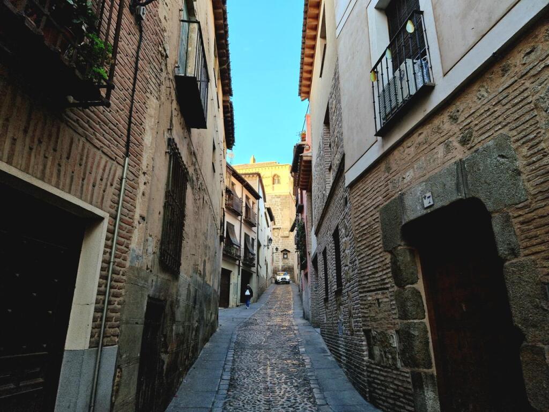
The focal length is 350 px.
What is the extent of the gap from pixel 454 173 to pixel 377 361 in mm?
2696

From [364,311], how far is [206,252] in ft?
15.3

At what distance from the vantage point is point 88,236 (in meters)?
3.19

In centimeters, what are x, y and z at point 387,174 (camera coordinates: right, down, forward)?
(149, -42, 463)

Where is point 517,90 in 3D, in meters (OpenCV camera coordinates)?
(1.92, -0.91, 2.79)

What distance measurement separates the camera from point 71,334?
2920mm

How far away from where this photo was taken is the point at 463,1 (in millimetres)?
3389

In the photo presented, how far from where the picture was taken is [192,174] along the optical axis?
662cm

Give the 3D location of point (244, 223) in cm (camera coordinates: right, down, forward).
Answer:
(-200, 121, 2377)

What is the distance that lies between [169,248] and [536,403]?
13.7 ft

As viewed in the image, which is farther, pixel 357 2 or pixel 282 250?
pixel 282 250

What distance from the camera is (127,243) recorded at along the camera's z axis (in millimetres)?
3566

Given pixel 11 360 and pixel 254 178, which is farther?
pixel 254 178

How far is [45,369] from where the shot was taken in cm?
276

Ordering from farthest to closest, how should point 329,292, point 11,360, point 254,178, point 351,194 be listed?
1. point 254,178
2. point 329,292
3. point 351,194
4. point 11,360

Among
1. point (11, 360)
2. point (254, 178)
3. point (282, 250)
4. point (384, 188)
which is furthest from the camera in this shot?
point (282, 250)

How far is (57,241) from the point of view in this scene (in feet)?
9.64

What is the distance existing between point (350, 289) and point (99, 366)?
4017 millimetres

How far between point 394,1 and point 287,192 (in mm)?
38986

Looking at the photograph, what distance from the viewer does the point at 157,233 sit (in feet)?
14.5

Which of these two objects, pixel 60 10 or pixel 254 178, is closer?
pixel 60 10

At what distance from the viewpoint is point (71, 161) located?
9.09 ft

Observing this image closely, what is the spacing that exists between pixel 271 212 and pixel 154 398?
101ft
